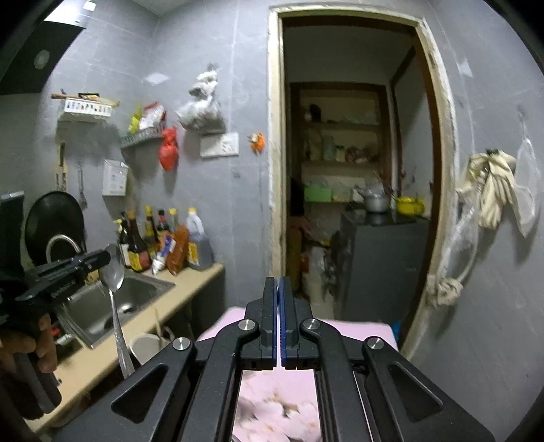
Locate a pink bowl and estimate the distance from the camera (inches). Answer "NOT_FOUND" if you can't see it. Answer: NOT_FOUND
distance the spot at pixel 130,105 and the white utensil holder near 146,343
In inches, please. Round it. Answer "NOT_FOUND" if you can't see it. Answer: 45 in.
